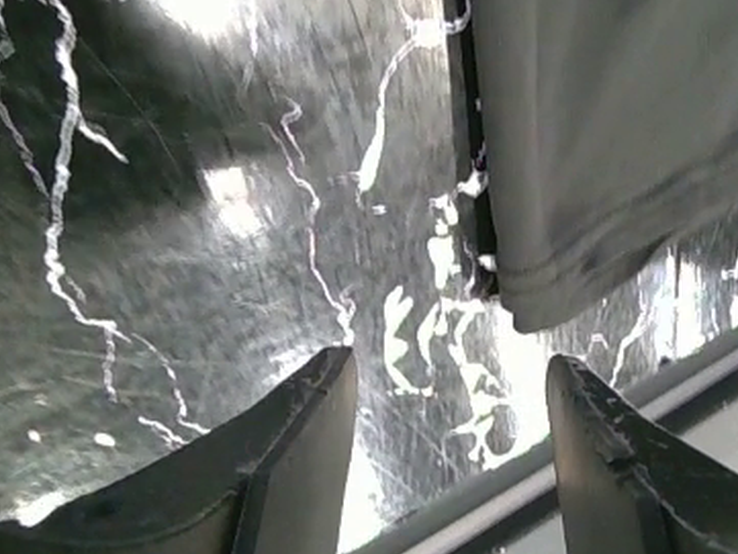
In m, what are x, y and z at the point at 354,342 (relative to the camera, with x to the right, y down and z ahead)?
(-0.003, 0.017, 0.214)

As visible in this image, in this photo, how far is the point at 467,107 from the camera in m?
0.20

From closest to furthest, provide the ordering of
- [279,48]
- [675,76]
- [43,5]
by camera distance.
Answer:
[43,5] < [279,48] < [675,76]

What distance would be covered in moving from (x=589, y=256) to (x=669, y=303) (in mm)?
61

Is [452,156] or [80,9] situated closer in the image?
[80,9]

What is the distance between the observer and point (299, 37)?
6.66 inches

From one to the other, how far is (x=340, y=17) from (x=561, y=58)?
63 millimetres

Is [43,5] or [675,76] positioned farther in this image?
[675,76]

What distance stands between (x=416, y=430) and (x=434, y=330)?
3.5 cm

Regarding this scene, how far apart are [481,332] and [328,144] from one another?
0.264ft

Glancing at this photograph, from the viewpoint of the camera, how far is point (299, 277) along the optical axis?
0.20 meters

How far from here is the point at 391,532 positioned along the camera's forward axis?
25.7 cm

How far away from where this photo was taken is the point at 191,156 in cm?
17.1

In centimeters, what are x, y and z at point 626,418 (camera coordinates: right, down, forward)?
(3.5, 1.9, 10.5)

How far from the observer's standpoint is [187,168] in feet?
0.56

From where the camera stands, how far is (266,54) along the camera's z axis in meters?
0.17

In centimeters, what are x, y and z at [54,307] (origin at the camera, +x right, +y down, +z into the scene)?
(-6.5, 0.6, 17.4)

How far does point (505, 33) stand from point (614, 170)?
6.2 cm

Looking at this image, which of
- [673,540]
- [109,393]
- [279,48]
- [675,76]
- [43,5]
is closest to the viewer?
[673,540]

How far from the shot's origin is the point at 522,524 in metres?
0.29

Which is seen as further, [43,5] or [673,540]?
[43,5]

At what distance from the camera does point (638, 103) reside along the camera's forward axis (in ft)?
0.72

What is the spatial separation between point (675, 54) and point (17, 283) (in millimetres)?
176
